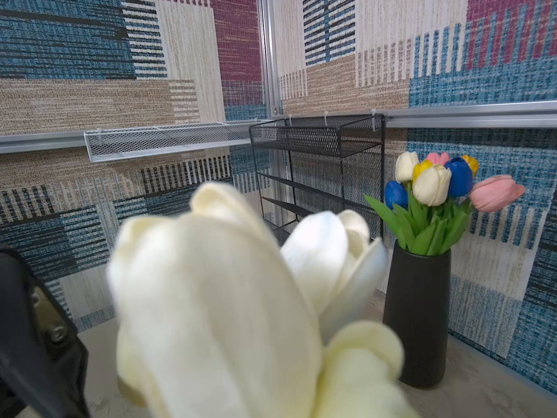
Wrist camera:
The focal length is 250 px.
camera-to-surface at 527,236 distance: 38.6 cm.
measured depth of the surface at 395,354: 6.8 cm.
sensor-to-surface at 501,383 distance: 39.5 cm.
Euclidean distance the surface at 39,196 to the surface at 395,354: 72.4 cm.
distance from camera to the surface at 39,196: 54.3 cm.
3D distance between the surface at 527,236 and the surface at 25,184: 92.2 cm.
